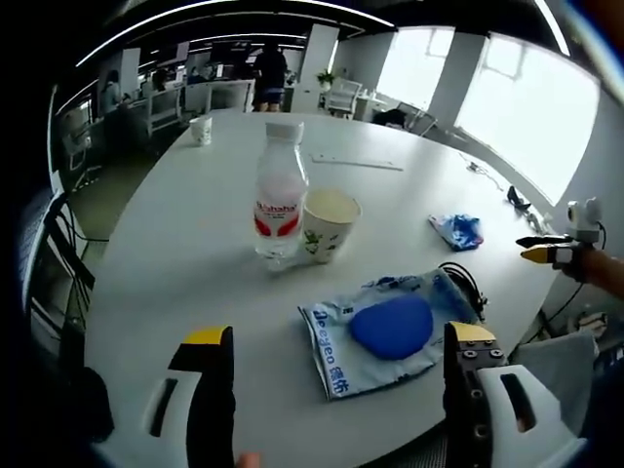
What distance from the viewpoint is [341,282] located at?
267 mm

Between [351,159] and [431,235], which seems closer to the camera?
[431,235]

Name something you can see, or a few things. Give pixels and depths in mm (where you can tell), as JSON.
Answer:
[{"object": "black cable", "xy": [466, 278]}, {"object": "blue wrapped pack", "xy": [456, 230], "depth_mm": 393}, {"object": "paper cup", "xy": [329, 222], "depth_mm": 225}, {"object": "clear water bottle", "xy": [280, 190]}, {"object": "light blue pouch", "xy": [336, 341], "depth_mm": 200}, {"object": "white table", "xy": [175, 244], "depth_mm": 244}]

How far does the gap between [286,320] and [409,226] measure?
291 mm

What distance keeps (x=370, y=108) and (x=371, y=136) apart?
2535 mm

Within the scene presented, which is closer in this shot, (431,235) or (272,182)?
(272,182)

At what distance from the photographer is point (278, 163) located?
0.541 feet

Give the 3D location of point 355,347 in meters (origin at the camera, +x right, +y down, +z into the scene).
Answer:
(0.026, 0.114, 0.199)

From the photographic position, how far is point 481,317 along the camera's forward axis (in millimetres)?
239

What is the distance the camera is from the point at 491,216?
55.9 centimetres

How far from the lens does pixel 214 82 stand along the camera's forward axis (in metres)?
1.149

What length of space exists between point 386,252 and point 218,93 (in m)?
1.929

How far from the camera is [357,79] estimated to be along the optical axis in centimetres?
363.7

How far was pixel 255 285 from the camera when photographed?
9.28 inches

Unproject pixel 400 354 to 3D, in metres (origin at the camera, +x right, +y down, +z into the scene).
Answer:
(0.075, 0.124, 0.192)

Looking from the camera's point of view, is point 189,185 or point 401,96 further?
point 401,96

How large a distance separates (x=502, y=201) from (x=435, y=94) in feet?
8.512

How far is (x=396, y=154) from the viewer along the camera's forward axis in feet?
2.307
